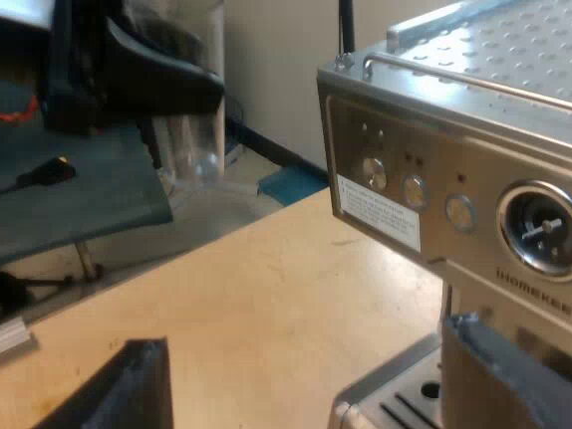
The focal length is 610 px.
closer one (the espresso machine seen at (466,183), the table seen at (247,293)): espresso machine
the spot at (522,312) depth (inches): 11.0
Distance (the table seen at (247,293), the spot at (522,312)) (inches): 17.7
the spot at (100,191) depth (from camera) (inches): 60.9
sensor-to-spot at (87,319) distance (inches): 27.5
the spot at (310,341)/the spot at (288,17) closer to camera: spot at (310,341)
